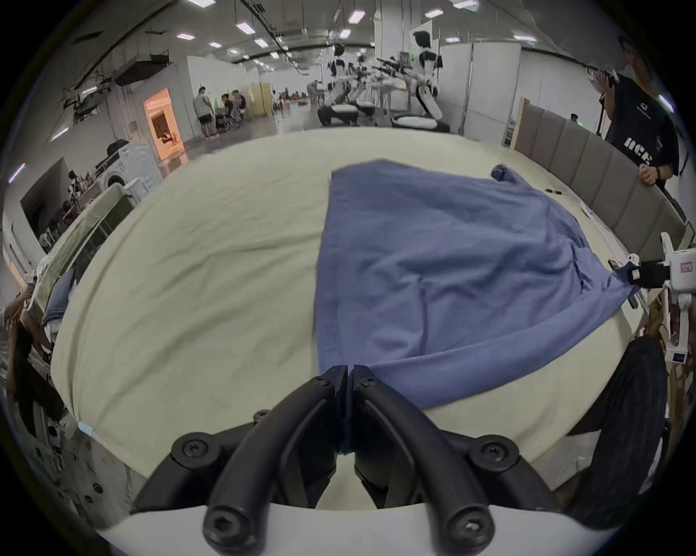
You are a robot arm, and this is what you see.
Prompt: What is the distance between the camera and the spot at <431, 131>?
A: 318.7 centimeters B: 190.3 centimeters
Response: B

Prompt: From this vantage point, how far off is the spot at <330, 283>?
A: 42.9 centimeters B: 22.0 centimeters C: 11.3 centimeters
Response: B

Prompt: What depth does the camera see the spot at <335, 201> at?
A: 58.6 centimeters B: 10.2 centimeters C: 32.8 centimeters D: 18.3 centimeters
Response: C

Prompt: Tell me the distance from the viewpoint to the spot at <270, 204>.
A: 23.1 centimeters B: 34.0 centimeters
Response: B

